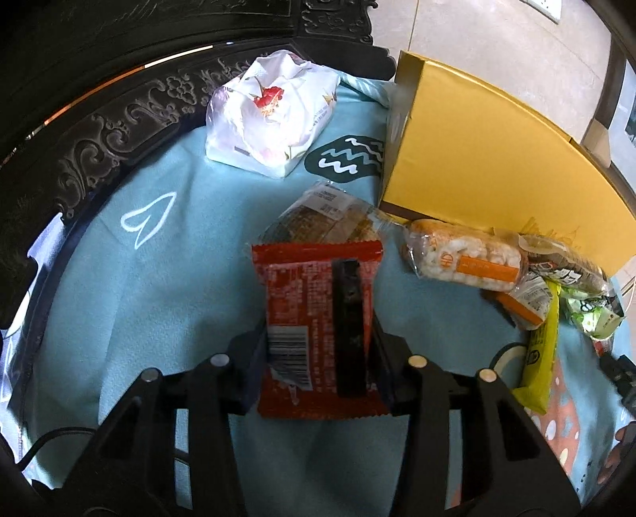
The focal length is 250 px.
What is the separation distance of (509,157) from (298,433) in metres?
0.191

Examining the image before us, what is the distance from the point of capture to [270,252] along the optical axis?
0.319ft

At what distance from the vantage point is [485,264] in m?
0.119

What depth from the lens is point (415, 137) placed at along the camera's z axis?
0.124 meters

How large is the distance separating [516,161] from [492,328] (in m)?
0.112

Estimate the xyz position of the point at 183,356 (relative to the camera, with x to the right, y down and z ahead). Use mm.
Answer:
(-67, 52, 103)

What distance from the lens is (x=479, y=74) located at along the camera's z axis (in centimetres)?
30.8

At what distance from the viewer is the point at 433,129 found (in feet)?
0.380

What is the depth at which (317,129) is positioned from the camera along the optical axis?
0.222 m

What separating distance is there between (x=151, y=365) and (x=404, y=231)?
18.7cm

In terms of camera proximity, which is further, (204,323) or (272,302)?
(204,323)

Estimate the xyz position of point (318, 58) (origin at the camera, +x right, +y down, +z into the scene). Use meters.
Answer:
(0.003, -0.354, 0.342)

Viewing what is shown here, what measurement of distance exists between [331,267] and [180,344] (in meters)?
0.087

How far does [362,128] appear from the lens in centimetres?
28.2

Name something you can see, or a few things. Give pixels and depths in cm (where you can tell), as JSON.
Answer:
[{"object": "white floral plastic bag", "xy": [270, 115], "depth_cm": 18.8}, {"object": "long yellow snack bar", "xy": [541, 350]}, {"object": "pale blue patterned tablecloth", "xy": [167, 254], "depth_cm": 13.1}, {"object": "clear-wrapped brown pastry", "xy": [322, 218]}, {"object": "barcode", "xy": [290, 356], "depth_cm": 8.6}, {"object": "green wrapped sweet", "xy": [592, 314]}]

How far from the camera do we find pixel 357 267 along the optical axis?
0.094 m

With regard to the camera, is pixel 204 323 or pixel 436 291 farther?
pixel 436 291

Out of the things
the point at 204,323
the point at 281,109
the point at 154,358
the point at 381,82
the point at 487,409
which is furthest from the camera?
the point at 381,82
